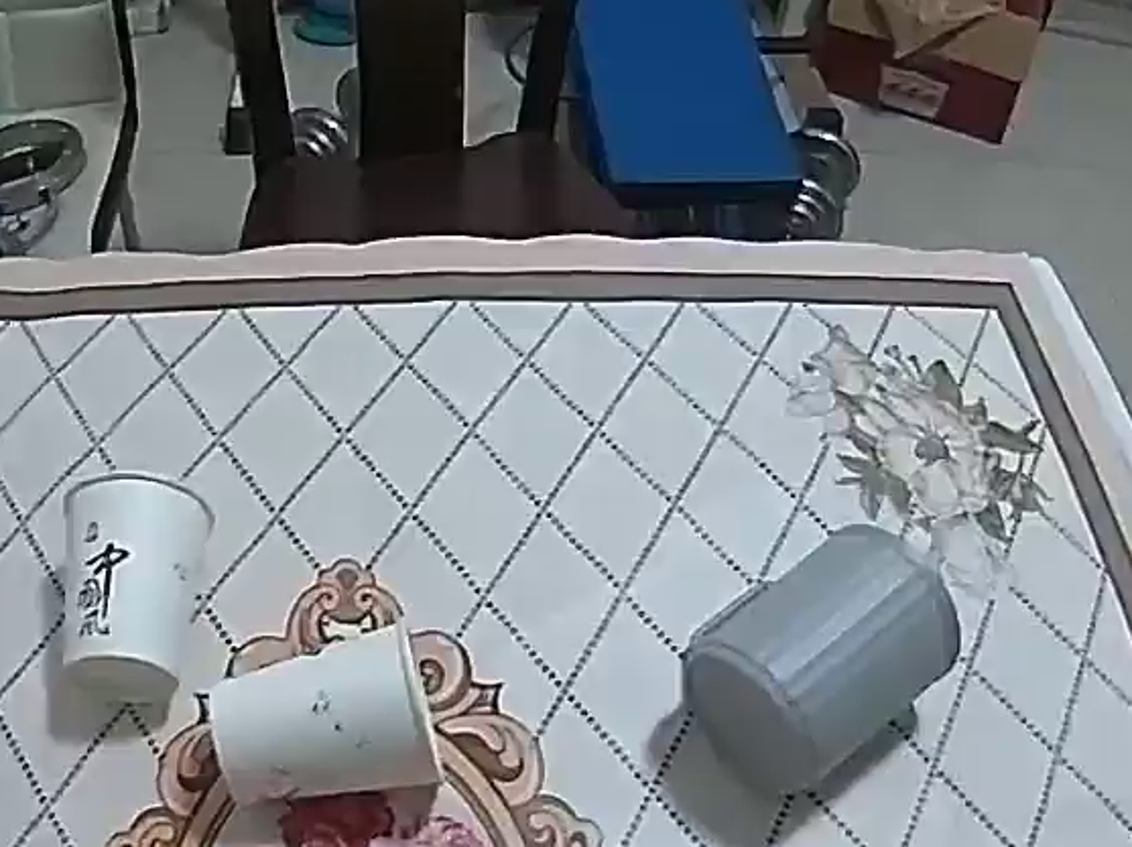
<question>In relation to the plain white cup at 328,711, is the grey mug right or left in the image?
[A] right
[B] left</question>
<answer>A</answer>
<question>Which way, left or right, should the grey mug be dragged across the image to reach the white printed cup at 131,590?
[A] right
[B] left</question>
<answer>B</answer>
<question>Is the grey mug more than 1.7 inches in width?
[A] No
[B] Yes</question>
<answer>B</answer>
